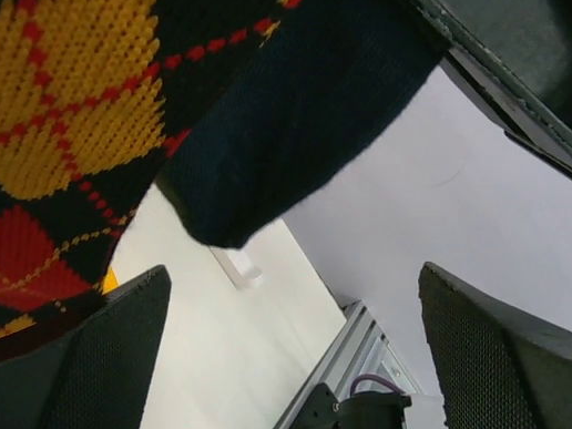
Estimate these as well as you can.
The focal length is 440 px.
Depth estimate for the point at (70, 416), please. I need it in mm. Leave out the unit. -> 86
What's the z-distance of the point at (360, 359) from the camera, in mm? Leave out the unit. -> 668
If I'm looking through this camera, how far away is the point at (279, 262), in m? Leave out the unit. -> 0.636
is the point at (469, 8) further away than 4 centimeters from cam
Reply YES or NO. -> YES
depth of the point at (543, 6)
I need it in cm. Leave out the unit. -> 8.5
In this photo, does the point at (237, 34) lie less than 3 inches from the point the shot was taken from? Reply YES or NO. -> YES
